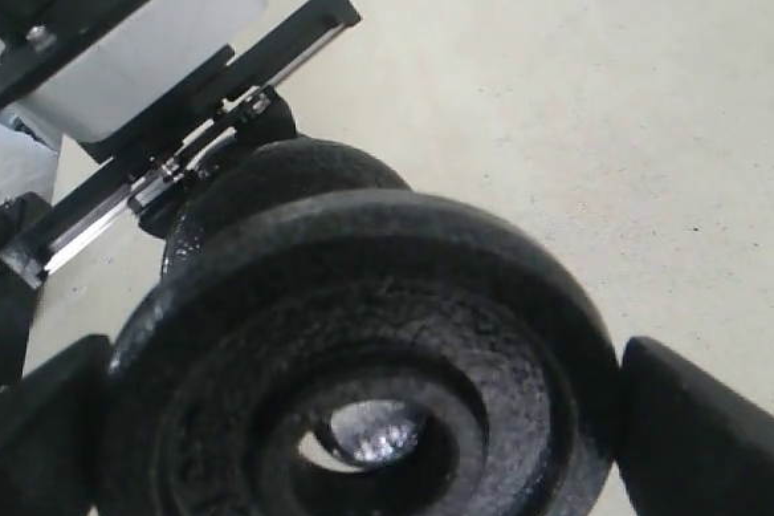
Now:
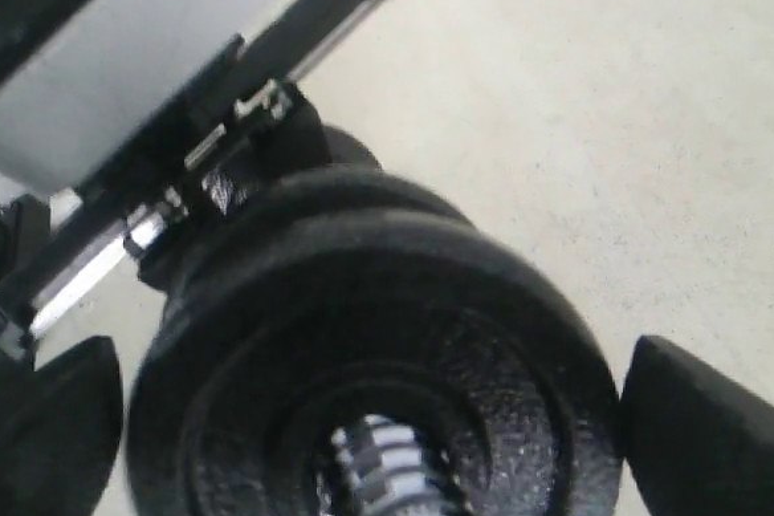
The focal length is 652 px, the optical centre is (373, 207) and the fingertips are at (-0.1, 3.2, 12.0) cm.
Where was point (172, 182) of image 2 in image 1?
[172, 154]
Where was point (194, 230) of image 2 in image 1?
[186, 190]
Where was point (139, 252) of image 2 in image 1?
[140, 209]
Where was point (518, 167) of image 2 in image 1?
[469, 177]
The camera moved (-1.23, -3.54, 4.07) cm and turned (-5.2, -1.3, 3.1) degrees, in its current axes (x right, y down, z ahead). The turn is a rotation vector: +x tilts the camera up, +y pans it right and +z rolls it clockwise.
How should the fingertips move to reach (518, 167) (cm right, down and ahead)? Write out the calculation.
Match in image 1: (469, 177)
Lens distortion: small
With the camera's turn undone = (469, 177) rotated by (5.2, 1.3, -3.1) degrees = (482, 111)
Shift in y = 111 - 167 = -56 px
Pixels from centre = 111 - 207 = -96 px
Depth = (focal length * move down - pixels from centre * move ahead) / shift = (652 * (-3.54) - (-96) * 4.07) / (-56) = (-2308.08 - (-390.72)) / (-56) = -1917.36 / (-56) = 34.2 cm
Right of the camera = (x - centre x) * depth / focal length = (518 - 373) * 34.2 / 652 = 7.6 cm
Down from the camera = (y - centre y) * depth / focal length = (167 - 207) * 34.2 / 652 = -2.1 cm
Offset = (right, down, depth) - fingertips = (7.6, -2.1, 34.2) - (-0.1, 3.2, 12.0) = (7.7, -5.3, 22.2) cm
Between the fingers? no
